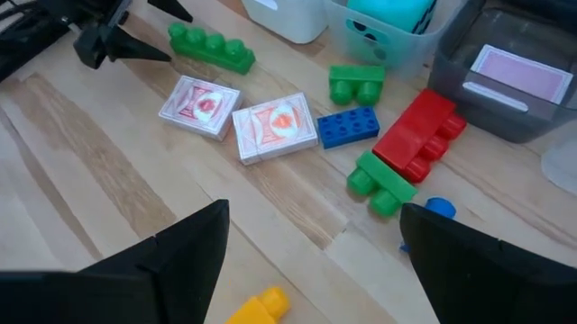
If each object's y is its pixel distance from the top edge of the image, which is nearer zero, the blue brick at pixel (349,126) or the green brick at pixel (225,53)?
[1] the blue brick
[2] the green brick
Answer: 2
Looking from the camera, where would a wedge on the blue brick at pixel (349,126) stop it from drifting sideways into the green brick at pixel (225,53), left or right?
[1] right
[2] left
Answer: 2
